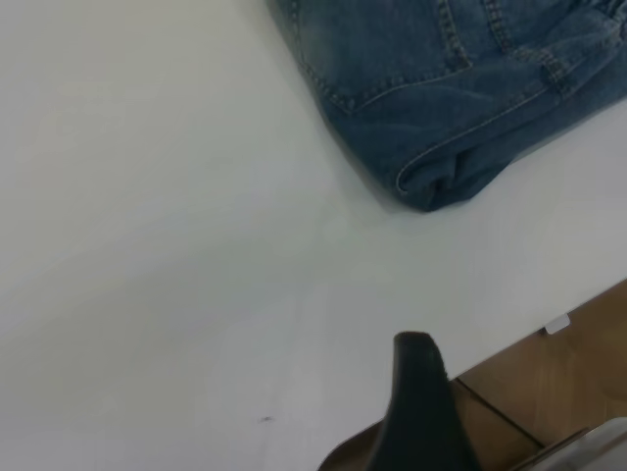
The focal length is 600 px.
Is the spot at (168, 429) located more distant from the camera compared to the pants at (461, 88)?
No
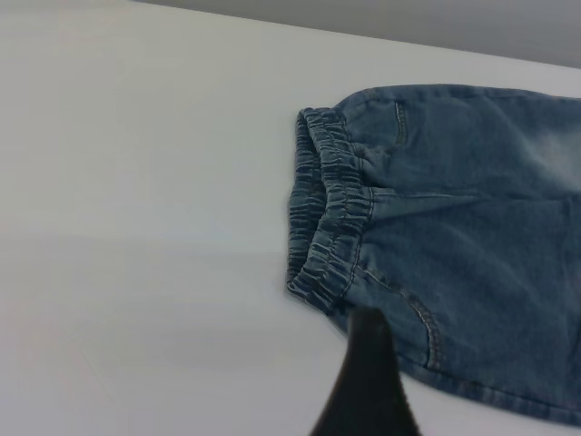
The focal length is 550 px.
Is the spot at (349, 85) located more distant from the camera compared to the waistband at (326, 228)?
Yes
